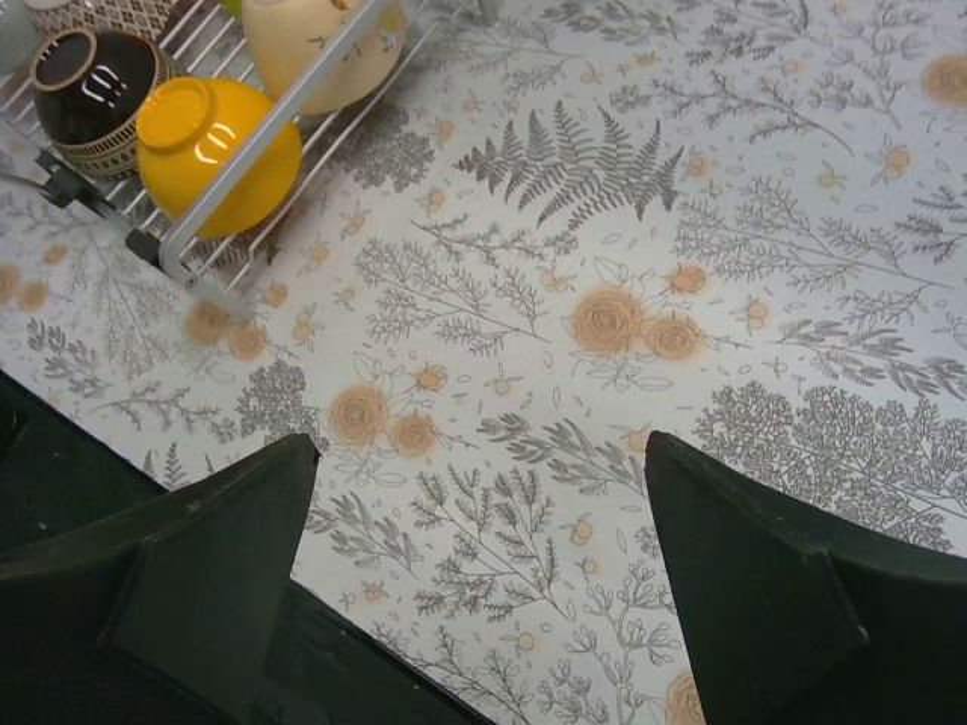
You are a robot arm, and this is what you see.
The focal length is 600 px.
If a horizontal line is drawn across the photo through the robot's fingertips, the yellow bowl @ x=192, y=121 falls above it.
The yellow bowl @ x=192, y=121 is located 319 mm from the end effector's fingertips.
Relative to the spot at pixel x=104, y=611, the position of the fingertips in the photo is higher.
